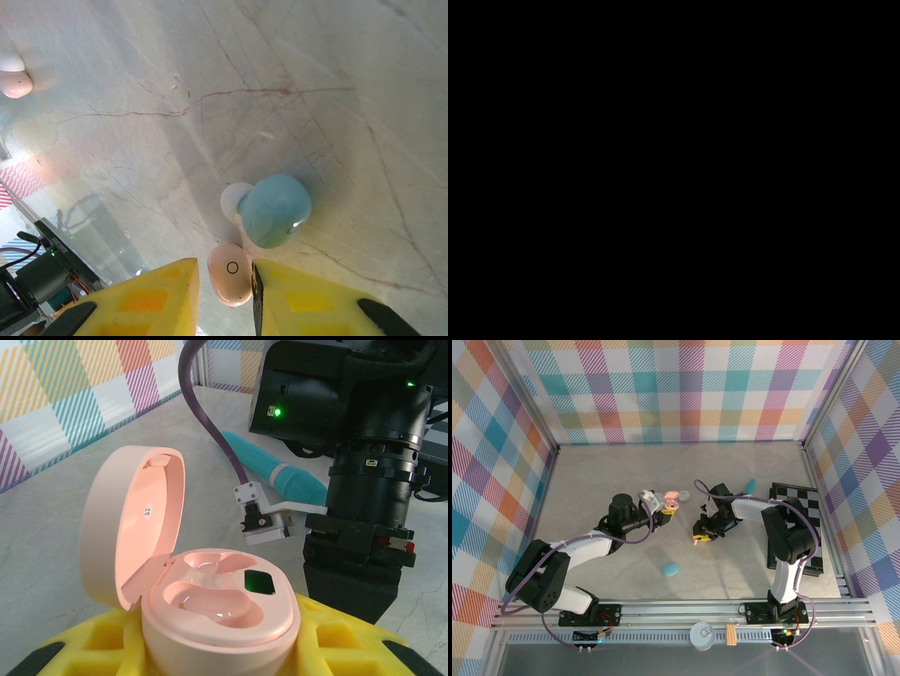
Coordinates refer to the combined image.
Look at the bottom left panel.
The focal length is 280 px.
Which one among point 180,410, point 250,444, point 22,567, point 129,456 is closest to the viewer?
point 129,456

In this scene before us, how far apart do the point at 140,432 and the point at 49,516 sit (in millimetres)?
247

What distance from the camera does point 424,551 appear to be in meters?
0.294

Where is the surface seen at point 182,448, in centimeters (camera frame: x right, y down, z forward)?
(-6.5, -10.5, 48.2)

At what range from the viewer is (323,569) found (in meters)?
0.192

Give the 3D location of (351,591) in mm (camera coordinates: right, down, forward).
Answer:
(88, 55, 182)

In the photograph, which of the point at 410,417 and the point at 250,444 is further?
the point at 250,444

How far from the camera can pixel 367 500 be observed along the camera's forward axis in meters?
0.186

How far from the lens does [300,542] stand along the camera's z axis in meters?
0.312

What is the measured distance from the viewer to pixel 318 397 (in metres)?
0.178

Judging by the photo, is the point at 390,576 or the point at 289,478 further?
the point at 289,478

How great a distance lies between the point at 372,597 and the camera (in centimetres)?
17.6

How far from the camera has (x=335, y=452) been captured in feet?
0.694

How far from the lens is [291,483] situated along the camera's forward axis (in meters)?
0.338

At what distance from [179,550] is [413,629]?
234 millimetres

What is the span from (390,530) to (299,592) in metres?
0.125

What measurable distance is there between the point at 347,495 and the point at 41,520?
1.217 ft
